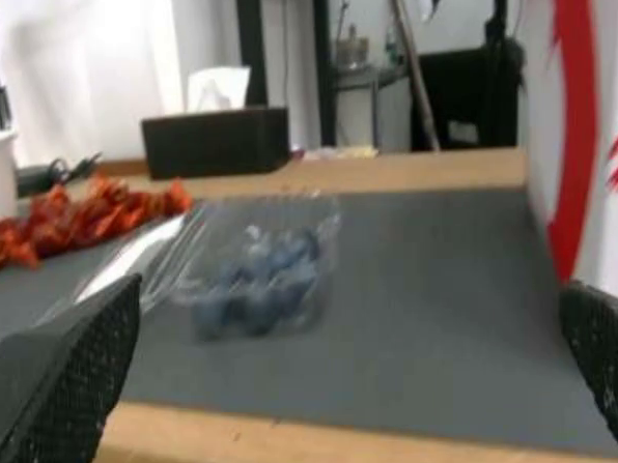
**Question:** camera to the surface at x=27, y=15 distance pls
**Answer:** Roughly 39.4 in

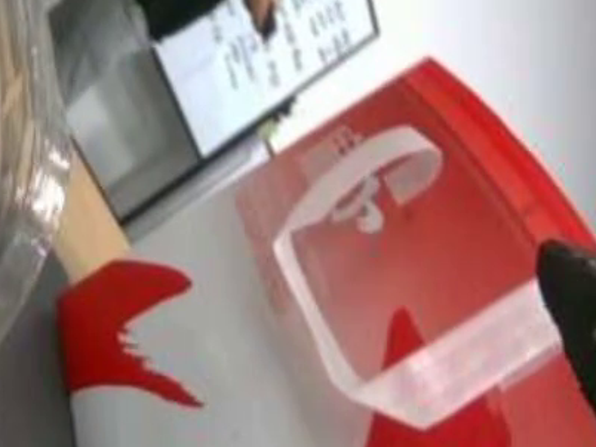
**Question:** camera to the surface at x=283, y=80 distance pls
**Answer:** Roughly 127.6 in

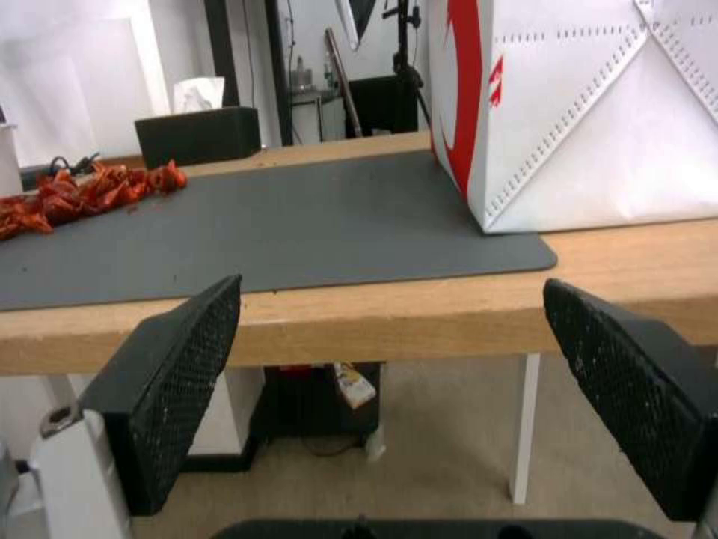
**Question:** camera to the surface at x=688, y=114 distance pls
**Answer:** Roughly 9.2 in

